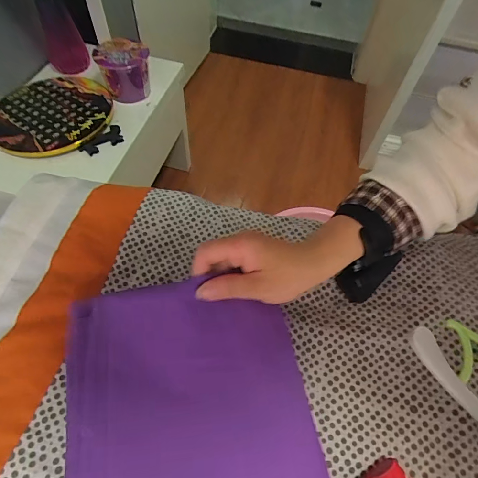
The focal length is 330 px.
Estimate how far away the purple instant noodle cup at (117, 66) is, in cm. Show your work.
Endpoints: (122, 38), (122, 103)
True size: about 16.8 cm
Size in the image = 103 - 38 = 65 px
Distance from the camera = focal length * true size / size in the image = 330 * 16.8 / 65 = 85.3 cm
